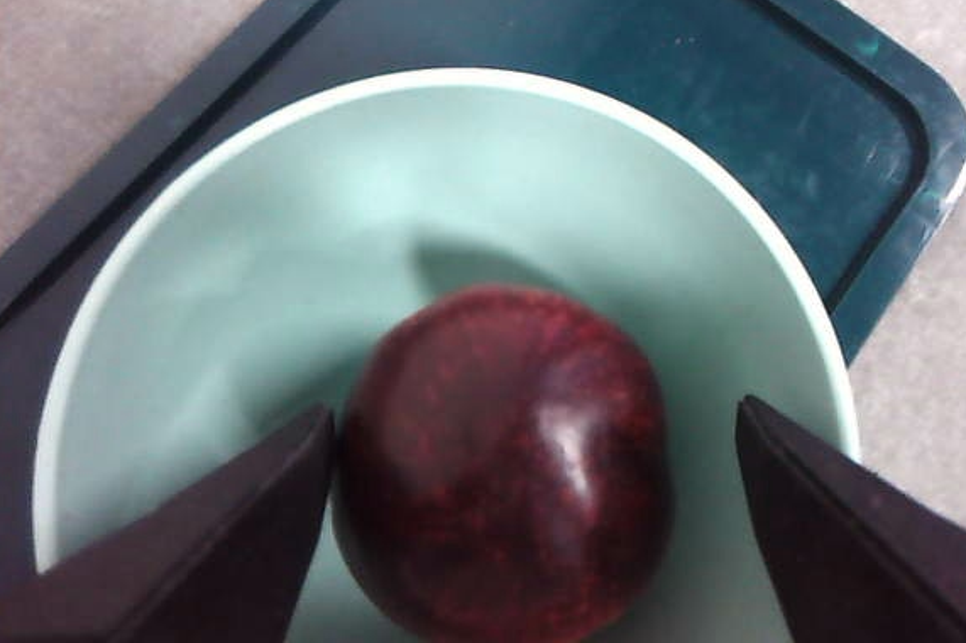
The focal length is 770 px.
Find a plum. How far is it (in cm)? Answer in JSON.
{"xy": [499, 467], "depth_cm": 10.5}
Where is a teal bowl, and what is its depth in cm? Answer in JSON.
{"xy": [493, 168], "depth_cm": 15.0}
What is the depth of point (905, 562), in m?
0.076
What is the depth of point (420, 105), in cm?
13.3
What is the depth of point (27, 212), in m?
0.179
